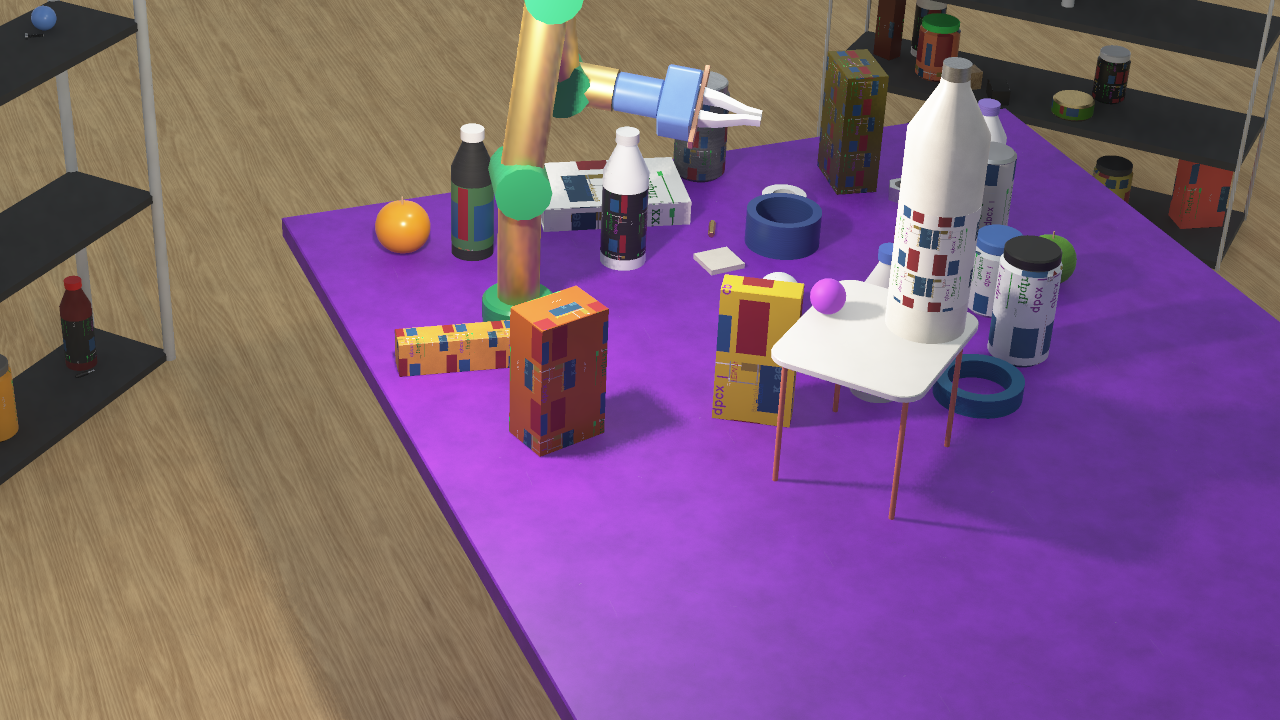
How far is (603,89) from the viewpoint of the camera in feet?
8.467

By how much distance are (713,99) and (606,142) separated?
2.169 metres

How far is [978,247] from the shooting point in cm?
269.7

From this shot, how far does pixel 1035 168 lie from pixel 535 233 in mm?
869

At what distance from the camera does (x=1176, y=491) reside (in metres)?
2.418

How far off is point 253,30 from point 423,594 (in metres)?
2.255

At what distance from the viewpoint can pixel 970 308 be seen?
273.7cm

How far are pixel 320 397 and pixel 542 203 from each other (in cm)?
136.3

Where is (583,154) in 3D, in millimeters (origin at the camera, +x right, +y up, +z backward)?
(-123, 447, -4692)

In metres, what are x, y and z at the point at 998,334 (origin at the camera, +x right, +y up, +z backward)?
(0.435, 0.031, -2.621)

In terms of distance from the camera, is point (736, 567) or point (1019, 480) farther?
point (1019, 480)

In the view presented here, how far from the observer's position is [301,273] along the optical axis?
4.197 meters

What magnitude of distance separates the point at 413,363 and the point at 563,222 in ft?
1.353

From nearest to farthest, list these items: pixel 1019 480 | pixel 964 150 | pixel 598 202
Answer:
pixel 964 150 < pixel 1019 480 < pixel 598 202

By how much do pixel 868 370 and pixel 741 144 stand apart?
2.522m

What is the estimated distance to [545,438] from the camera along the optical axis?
2417 millimetres

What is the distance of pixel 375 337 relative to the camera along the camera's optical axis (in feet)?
8.636

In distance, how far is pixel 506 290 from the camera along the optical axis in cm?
263.4

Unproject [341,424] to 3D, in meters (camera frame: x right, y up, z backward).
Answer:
(-0.519, -0.112, -3.751)

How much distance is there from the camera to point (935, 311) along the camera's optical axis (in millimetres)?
2323

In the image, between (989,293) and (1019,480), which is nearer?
(1019,480)

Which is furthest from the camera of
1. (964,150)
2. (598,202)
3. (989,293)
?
(598,202)
